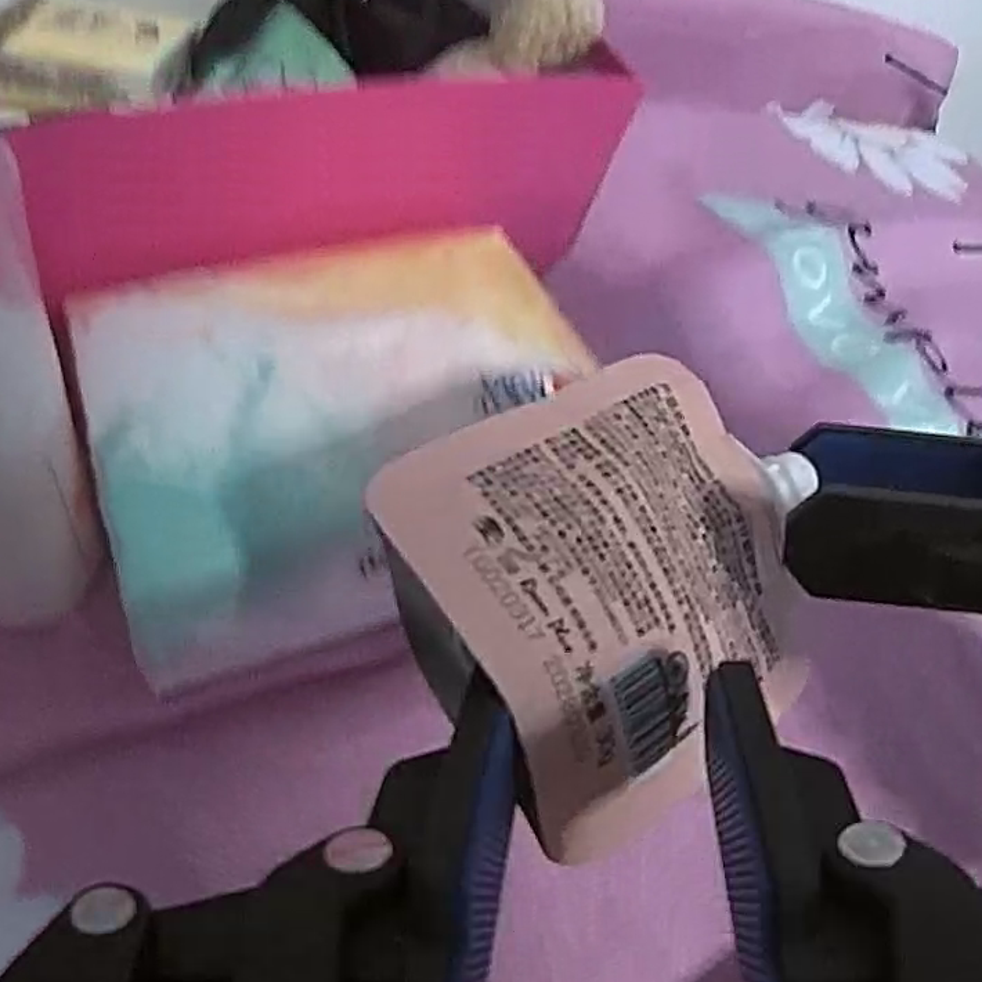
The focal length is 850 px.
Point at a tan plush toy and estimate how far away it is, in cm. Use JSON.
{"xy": [544, 14], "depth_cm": 21.8}
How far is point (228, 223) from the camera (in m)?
0.184
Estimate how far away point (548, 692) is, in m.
0.113
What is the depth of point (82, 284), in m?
0.168
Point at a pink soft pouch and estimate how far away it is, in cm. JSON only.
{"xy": [581, 545], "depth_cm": 12.6}
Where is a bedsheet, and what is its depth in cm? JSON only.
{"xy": [766, 227], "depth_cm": 35.8}
